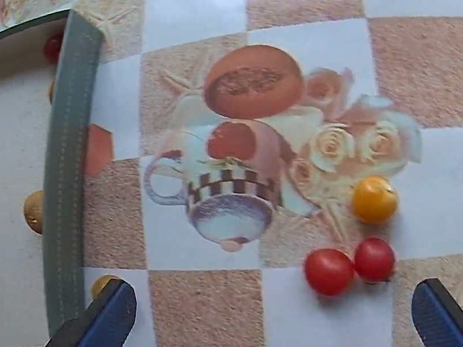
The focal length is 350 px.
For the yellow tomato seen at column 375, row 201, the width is 0.8 inches.
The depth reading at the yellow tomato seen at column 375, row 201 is 5.9 inches.
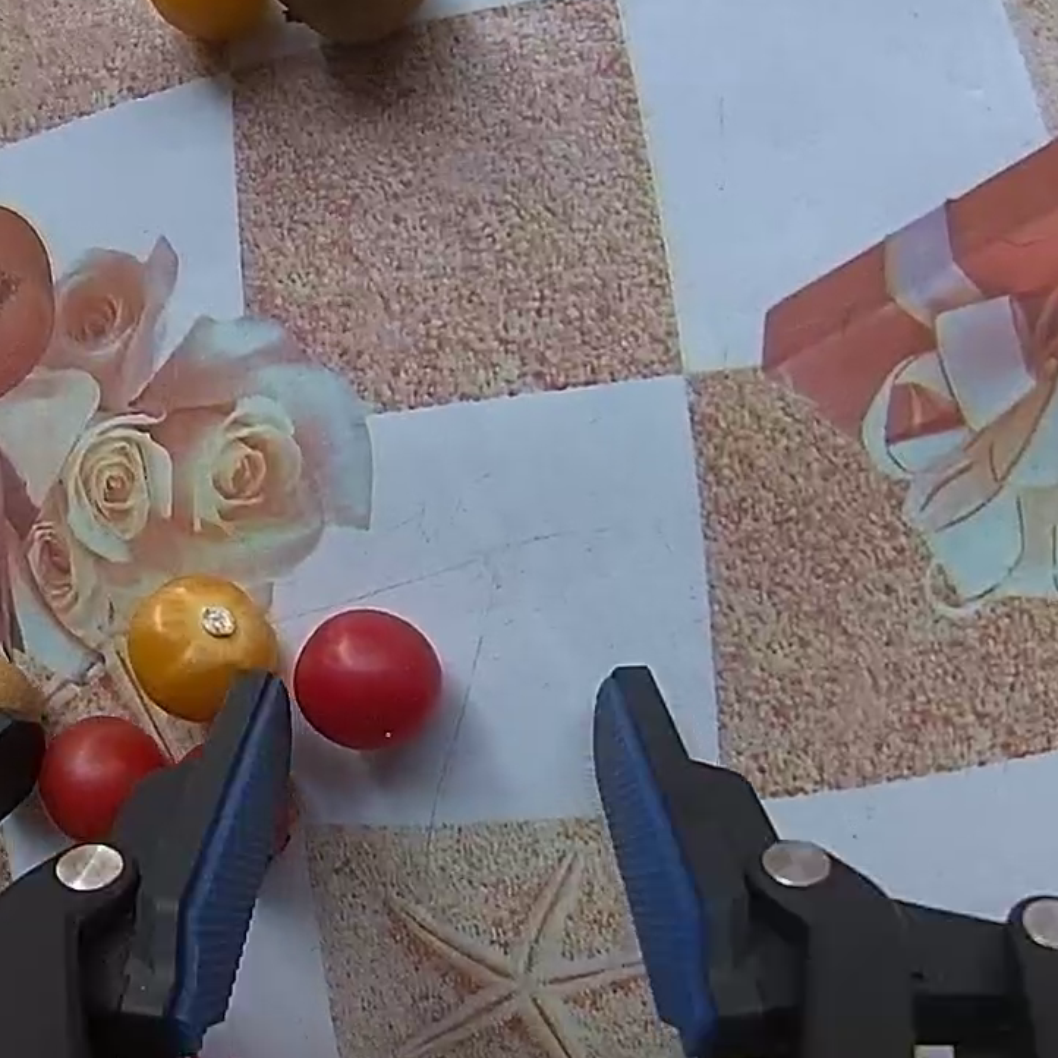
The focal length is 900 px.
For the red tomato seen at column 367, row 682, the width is 0.8 inches.
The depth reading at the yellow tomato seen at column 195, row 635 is 4.9 inches.
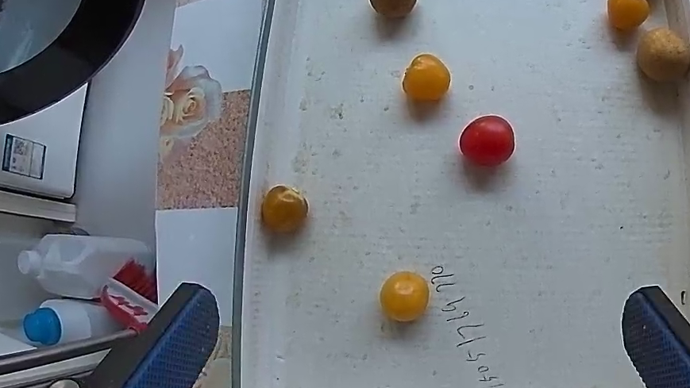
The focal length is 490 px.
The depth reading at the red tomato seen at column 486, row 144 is 8.4 inches.
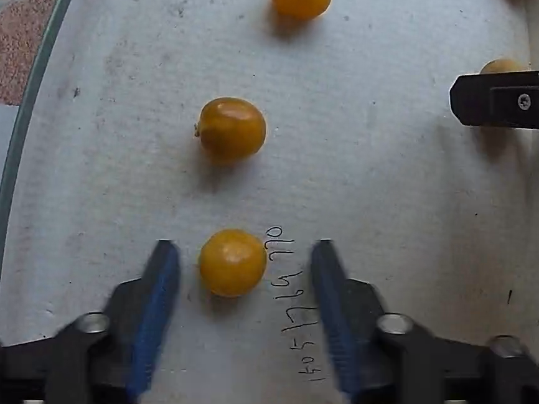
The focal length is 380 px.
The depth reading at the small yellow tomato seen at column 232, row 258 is 4.4 inches.
